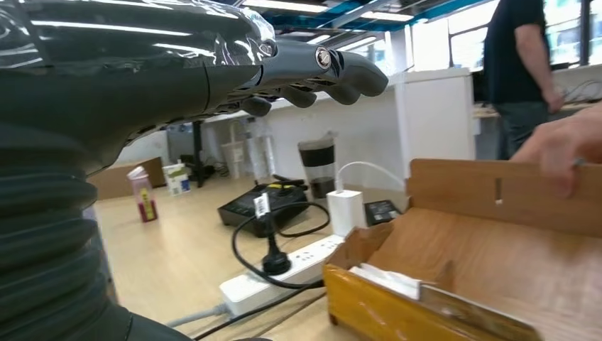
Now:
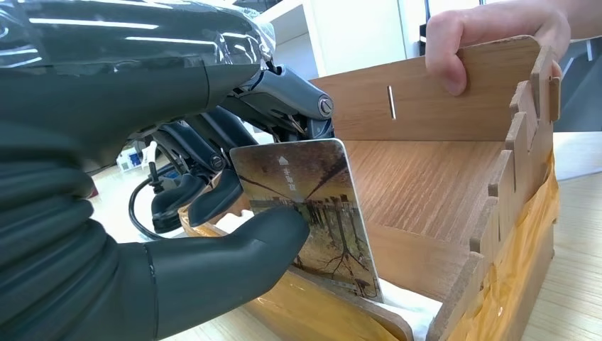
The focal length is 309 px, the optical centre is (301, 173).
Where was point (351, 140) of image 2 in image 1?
[452, 213]
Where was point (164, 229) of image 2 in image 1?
[272, 273]
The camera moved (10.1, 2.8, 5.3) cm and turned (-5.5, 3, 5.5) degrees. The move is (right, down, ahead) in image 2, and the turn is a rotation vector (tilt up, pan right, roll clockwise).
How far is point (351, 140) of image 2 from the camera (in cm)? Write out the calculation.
Match in image 1: (452, 213)
Lens distortion: small
Without the rotation = (452, 213) rotated by (5.5, -3, -5.5) degrees = (433, 169)
Shift in x = 433 − 351 = 82 px
Pixels from centre = 433 − 301 = 132 px
Depth = (focal length × move right − pixels from centre × move ahead) ÷ shift = (309 × 10.1 − 132 × 5.3) ÷ 82 = (3120.9 − 699.6) ÷ 82 = 2421.3 ÷ 82 = 29.5 cm
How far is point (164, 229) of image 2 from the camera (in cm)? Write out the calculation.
Match in image 1: (272, 273)
Lens distortion: small
Without the rotation = (272, 273) rotated by (5.5, -3, -5.5) degrees = (265, 245)
Shift in x = 265 − 164 = 101 px
Pixels from centre = 265 − 301 = -36 px
Depth = (focal length × move right − pixels from centre × move ahead) ÷ shift = (309 × 10.1 − (-36) × 5.3) ÷ 101 = (3120.9 − (-190.8)) ÷ 101 = 3311.7 ÷ 101 = 32.8 cm
